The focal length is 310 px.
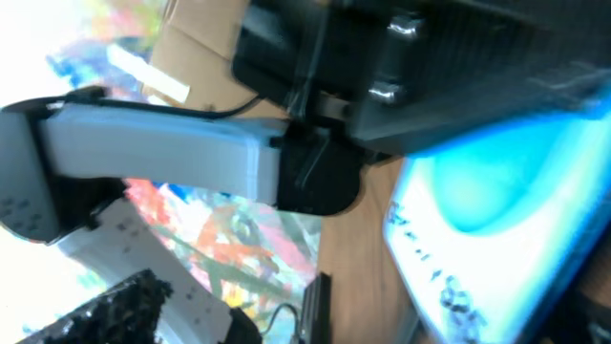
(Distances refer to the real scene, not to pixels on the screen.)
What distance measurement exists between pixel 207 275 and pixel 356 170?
106.7 cm

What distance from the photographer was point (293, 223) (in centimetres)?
98.6

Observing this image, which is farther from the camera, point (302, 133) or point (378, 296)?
point (378, 296)

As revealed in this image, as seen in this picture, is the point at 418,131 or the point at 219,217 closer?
the point at 418,131

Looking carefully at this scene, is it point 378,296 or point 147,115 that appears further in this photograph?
point 378,296

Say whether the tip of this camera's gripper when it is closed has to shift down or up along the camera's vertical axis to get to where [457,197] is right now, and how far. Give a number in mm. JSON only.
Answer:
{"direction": "up", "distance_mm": 27}

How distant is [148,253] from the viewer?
1.027 ft

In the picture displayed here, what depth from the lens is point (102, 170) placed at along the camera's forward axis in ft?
0.82

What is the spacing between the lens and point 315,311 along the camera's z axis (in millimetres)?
493

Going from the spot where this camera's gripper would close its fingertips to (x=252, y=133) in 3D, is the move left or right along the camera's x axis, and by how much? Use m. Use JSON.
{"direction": "left", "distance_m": 0.039}

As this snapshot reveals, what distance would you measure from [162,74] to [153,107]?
2.138ft

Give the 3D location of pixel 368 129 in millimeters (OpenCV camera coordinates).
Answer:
(23, -14, 109)

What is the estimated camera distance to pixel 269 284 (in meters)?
1.11

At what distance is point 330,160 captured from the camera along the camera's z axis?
0.734 feet

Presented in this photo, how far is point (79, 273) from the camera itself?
1.20 metres

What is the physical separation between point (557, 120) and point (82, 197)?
0.32 meters

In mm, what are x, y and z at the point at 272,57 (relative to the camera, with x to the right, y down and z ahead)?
(-19, -70, 194)

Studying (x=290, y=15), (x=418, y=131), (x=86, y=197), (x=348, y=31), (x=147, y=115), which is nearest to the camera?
(x=418, y=131)

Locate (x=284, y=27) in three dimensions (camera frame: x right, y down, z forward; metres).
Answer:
(-0.010, -0.082, 0.177)

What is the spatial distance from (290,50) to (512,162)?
0.15 meters

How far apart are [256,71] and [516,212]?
0.18 meters

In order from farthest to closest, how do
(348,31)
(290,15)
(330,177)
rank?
(330,177) → (290,15) → (348,31)

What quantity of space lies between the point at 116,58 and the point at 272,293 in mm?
903

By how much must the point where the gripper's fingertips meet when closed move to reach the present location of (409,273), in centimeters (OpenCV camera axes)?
(3.4, -0.2, 0.5)

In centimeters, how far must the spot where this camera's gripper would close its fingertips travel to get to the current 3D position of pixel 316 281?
50.1

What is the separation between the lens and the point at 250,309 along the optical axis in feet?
3.88

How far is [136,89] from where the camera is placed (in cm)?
85.9
